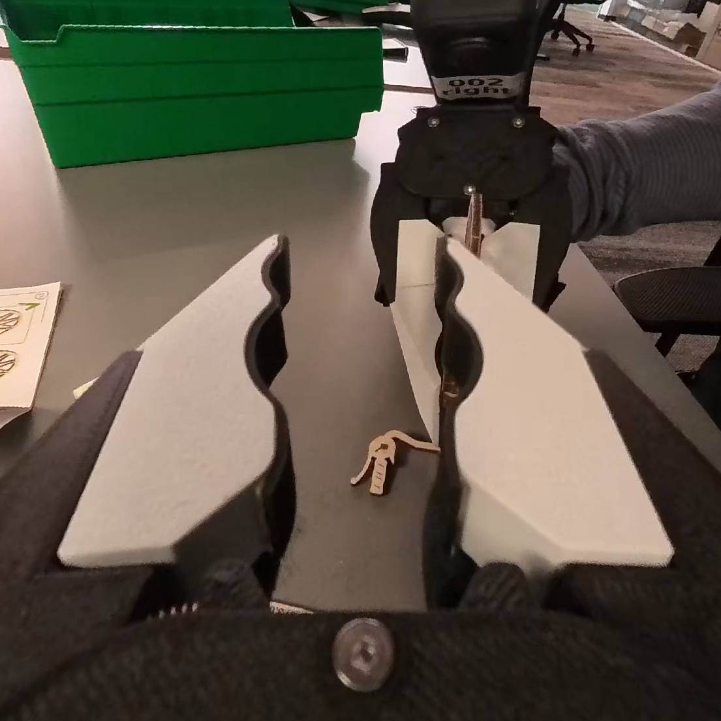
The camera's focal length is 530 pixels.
Seen from the camera, pixel (539, 551) lies at a depth of 6.7cm.
As for pixel (710, 480) and pixel (682, 138), the farther away is pixel (682, 138).
From the lens, pixel (408, 337) is about 22.9cm away.
The camera sees pixel (269, 570) at a depth of 18.8cm.
Along the camera's viewing axis, pixel (622, 62) is 407.2cm out.
